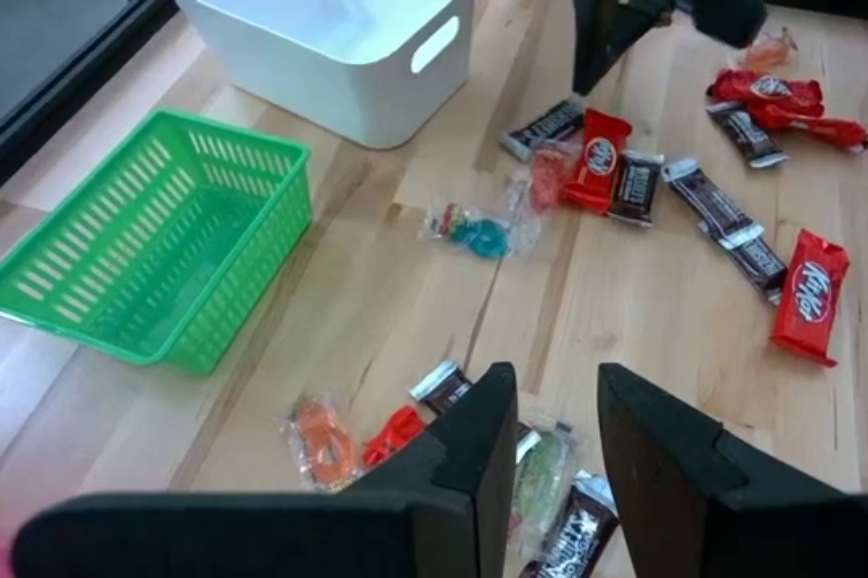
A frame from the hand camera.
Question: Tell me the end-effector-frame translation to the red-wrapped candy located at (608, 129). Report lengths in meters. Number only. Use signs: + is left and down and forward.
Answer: (-0.062, -0.038, 0.317)

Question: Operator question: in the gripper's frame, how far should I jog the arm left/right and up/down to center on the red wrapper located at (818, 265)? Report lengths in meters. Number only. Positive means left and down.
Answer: (-0.182, 0.039)

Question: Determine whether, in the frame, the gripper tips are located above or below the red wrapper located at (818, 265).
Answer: Below.

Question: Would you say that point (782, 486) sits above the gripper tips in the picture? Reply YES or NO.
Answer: NO.

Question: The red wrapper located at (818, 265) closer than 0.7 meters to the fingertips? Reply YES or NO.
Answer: YES.

